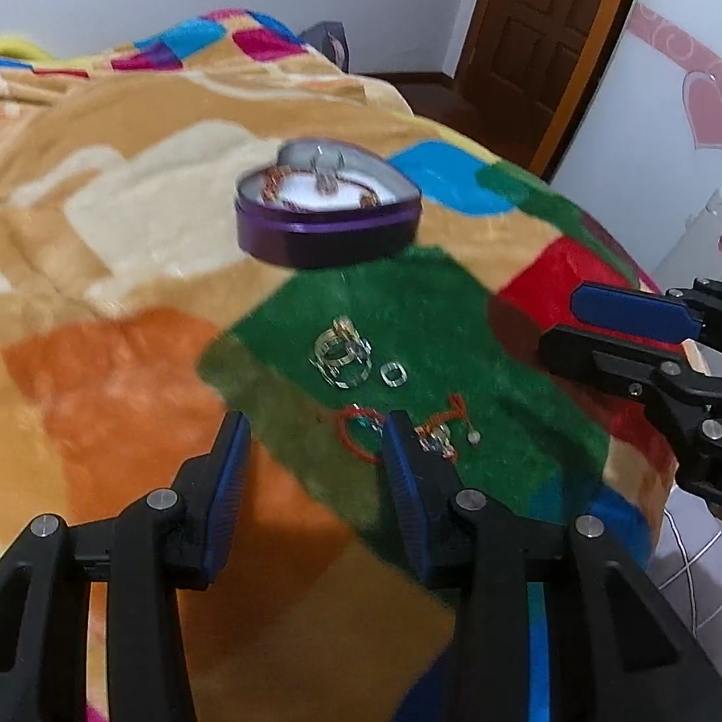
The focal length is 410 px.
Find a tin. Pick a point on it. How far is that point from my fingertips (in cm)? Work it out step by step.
Where the fingertips would meet: pixel (317, 427), depth ≈ 13.1 cm
Tin: pixel (327, 225), depth ≈ 19.8 cm
Forward = object depth - fingertip depth = 19.8 - 13.1 = 6.7 cm
Right of the fingertips ≈ 0.5 cm
Down from the fingertips ≈ -8.2 cm
Distance = sqrt(forward^2 + right^2 + down^2) = sqrt(6.7^2 + 0.5^2 + (-8.2)^2) = 10.6 cm
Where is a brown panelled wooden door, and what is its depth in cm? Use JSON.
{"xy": [548, 8], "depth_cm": 117.9}
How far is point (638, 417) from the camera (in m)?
0.17
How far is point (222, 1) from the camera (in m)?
1.08
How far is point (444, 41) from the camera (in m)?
1.73
